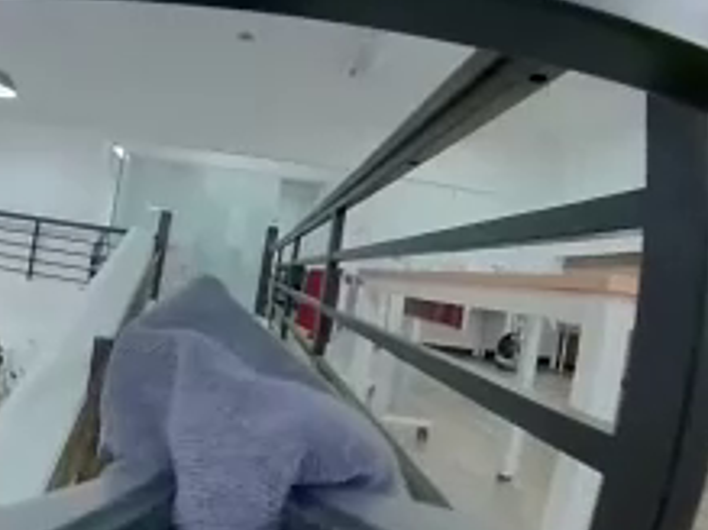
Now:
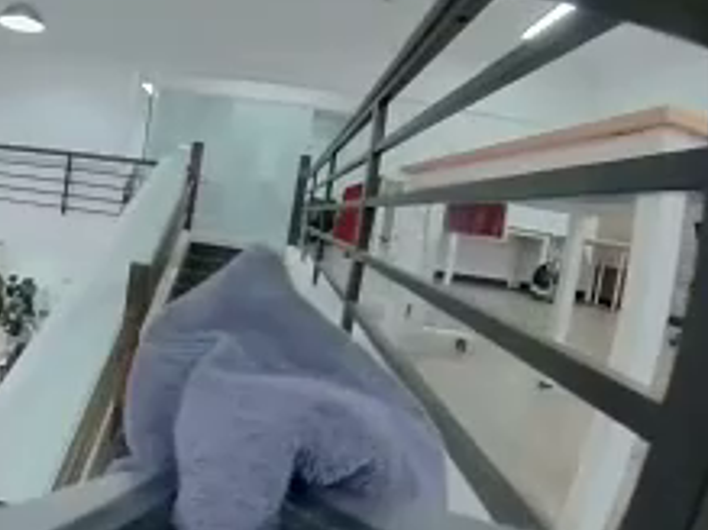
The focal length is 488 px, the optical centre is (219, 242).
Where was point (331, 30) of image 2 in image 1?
[300, 103]
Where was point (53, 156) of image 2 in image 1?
[21, 221]
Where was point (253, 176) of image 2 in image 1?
[222, 244]
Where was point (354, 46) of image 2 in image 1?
[321, 120]
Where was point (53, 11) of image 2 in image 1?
[28, 78]
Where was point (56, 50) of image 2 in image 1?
[29, 117]
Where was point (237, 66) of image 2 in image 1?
[207, 137]
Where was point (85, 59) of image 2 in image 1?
[57, 125]
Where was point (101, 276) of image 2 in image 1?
[68, 342]
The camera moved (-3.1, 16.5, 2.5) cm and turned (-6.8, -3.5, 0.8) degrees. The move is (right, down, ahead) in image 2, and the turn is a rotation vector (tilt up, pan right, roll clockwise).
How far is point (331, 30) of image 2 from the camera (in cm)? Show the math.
Same point in image 1: (300, 103)
Lens distortion: too large to triangulate
Depth ≈ 597.2 cm
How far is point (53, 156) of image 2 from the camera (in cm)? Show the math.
Same point in image 1: (21, 221)
Lens distortion: too large to triangulate
Depth ≈ 682.0 cm
